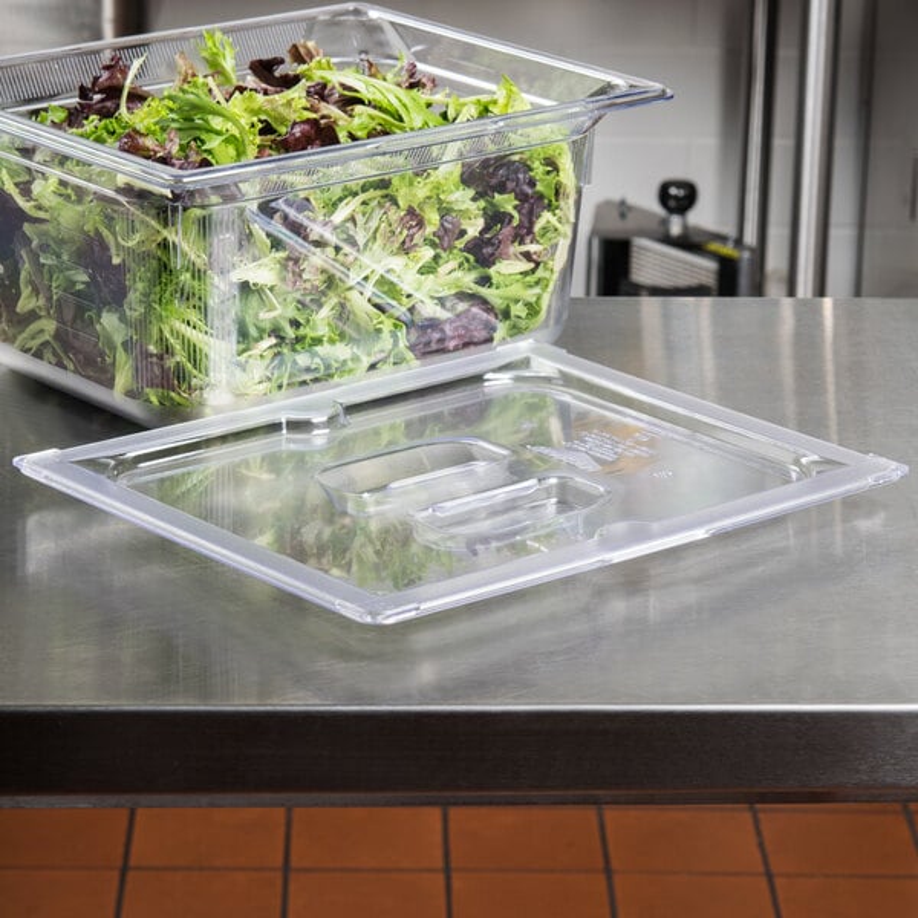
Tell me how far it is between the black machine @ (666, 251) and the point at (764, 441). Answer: Close to 1.01 m.
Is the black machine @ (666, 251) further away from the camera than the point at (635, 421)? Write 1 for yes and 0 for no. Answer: 1
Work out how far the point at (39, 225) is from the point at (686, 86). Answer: It's about 1.26 m.
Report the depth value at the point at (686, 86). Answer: The point at (686, 86) sits about 2.41 m away.
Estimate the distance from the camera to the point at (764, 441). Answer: Looks like 1.20 m.
